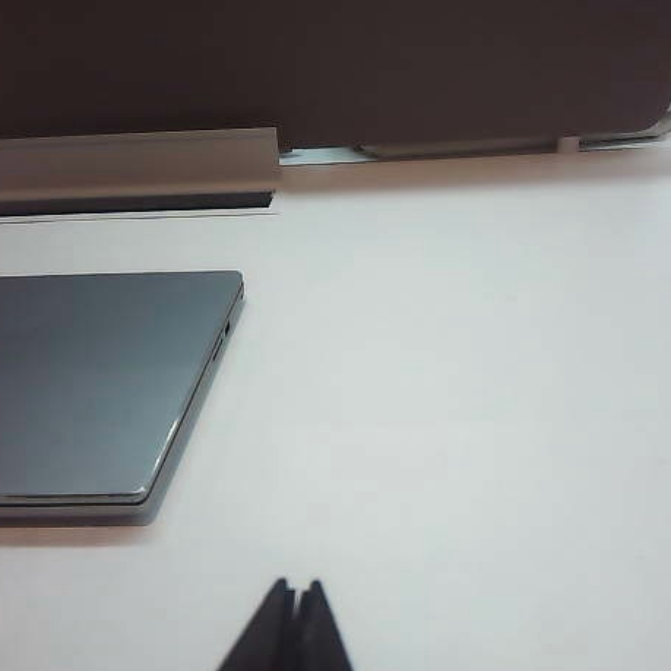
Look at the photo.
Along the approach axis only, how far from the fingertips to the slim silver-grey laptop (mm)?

231mm.

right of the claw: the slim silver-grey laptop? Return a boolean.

False

